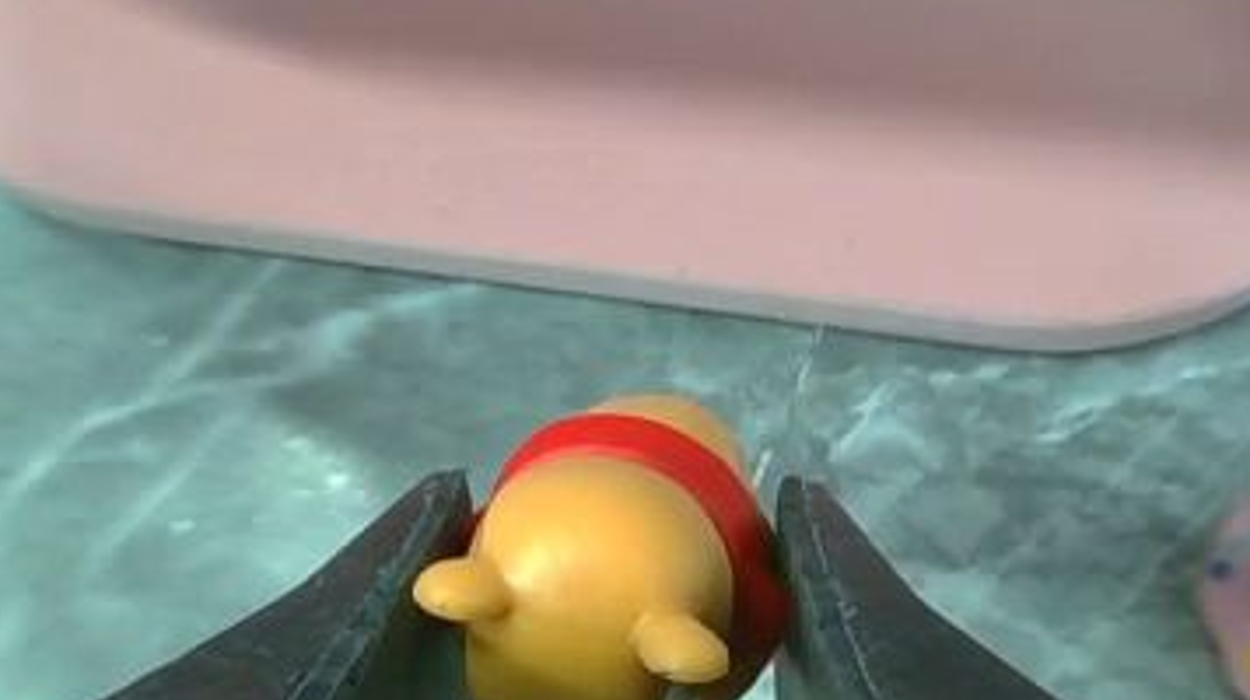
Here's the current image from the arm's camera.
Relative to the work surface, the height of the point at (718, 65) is 0.03 meters.
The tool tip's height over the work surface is 0.17 meters.
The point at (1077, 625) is 0.00 meters above the work surface.
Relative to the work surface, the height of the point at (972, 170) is 0.03 meters.
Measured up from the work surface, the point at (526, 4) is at 0.03 meters.
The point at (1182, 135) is 0.03 meters above the work surface.
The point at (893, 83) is 0.03 meters above the work surface.
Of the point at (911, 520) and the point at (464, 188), the point at (911, 520) is lower.
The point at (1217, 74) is 0.03 meters above the work surface.
